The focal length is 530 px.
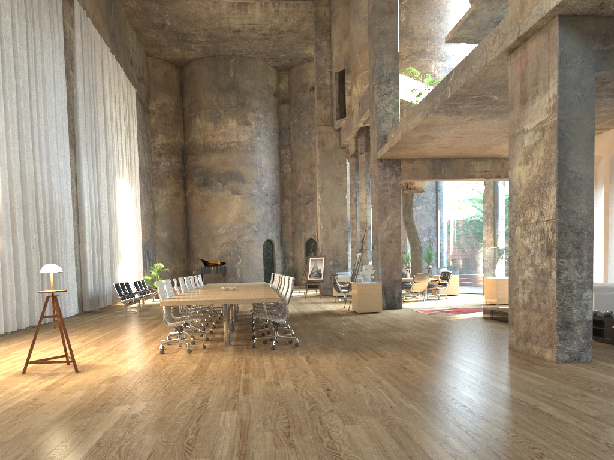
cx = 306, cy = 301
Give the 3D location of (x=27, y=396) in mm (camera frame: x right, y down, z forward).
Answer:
(-2688, 914, 5063)

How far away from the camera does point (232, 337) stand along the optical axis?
8.95 m

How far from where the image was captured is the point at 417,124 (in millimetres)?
10196

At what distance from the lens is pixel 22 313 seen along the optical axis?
1034 centimetres

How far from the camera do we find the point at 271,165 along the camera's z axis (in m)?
27.2

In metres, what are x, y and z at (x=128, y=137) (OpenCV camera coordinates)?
(-6.88, -6.32, 20.33)

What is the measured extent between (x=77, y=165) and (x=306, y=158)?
1463cm

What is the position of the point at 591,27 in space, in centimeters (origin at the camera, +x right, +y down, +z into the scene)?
(314, -302, 581)

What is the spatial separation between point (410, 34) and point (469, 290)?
757 inches

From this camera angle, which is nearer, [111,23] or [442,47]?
[442,47]

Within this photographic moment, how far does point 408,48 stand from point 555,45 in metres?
11.4

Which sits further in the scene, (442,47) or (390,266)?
(442,47)

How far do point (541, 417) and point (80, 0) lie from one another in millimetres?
17134

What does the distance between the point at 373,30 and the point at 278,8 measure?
9.77 m

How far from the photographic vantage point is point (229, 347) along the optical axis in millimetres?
7875

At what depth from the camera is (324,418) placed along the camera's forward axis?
408 centimetres

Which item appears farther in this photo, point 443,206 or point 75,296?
point 443,206

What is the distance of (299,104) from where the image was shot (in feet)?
89.6

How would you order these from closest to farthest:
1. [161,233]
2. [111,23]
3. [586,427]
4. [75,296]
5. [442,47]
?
1. [586,427]
2. [75,296]
3. [442,47]
4. [111,23]
5. [161,233]

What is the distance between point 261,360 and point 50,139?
9.03 m

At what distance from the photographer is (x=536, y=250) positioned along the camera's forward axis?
20.8ft

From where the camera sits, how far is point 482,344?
7.49 metres

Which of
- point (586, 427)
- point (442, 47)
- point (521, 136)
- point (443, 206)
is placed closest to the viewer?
point (586, 427)
